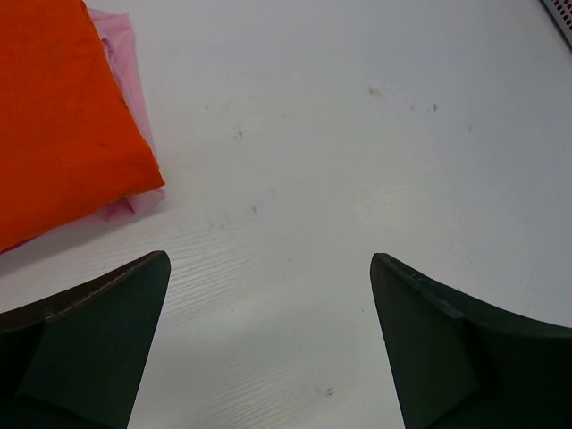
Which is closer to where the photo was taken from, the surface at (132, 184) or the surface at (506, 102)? the surface at (132, 184)
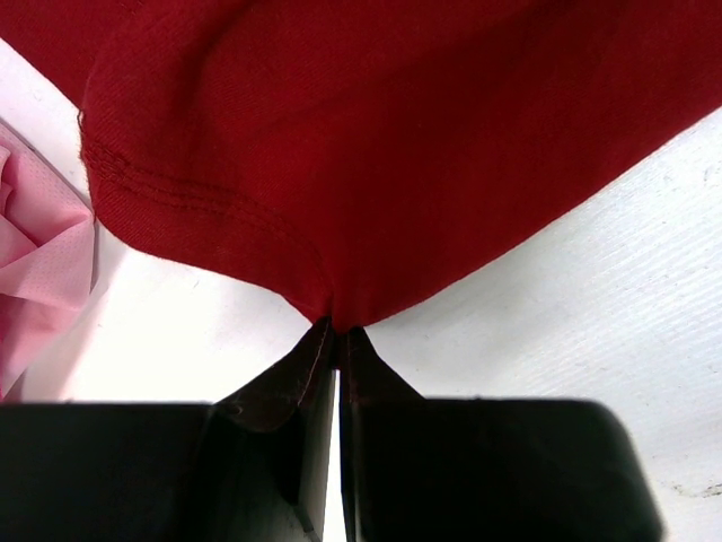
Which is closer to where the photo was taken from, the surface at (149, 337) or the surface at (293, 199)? the surface at (293, 199)
